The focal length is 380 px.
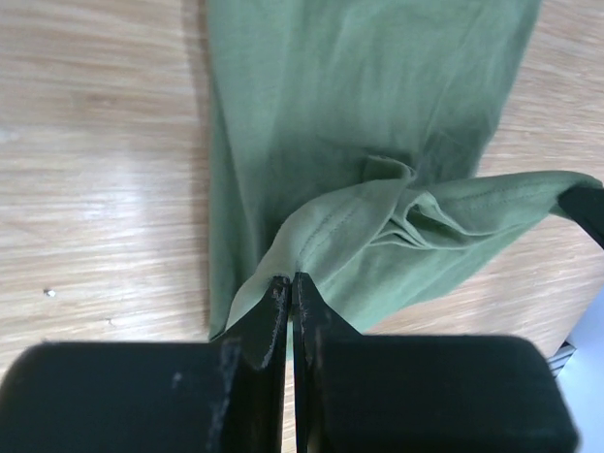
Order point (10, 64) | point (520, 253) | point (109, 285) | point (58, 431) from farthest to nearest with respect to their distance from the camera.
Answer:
point (520, 253) → point (109, 285) → point (10, 64) → point (58, 431)

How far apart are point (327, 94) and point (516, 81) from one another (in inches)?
6.12

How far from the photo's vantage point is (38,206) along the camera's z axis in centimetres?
17.5

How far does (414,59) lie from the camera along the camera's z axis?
22.3cm

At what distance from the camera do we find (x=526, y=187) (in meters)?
0.202

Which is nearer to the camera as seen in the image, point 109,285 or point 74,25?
point 74,25

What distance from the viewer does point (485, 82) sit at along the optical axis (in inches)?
10.04

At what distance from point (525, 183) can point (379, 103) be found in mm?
93

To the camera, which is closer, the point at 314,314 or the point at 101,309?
the point at 314,314

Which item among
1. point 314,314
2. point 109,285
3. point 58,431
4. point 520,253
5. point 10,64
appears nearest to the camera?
point 58,431

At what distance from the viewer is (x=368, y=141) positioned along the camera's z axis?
0.237 metres

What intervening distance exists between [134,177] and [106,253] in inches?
1.80

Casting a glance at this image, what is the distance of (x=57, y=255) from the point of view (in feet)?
0.624

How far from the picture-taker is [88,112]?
0.540 feet

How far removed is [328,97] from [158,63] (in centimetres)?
9.0

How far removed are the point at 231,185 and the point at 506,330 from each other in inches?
17.72

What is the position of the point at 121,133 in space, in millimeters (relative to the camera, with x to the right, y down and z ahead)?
(-83, -43, 175)

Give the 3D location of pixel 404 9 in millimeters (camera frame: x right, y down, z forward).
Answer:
(56, -118, 204)

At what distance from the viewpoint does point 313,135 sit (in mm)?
220

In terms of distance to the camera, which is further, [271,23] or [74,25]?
[271,23]

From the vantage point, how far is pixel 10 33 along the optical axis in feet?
0.462

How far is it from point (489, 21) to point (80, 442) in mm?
282

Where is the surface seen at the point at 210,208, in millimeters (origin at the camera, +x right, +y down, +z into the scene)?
(-51, -10, 212)
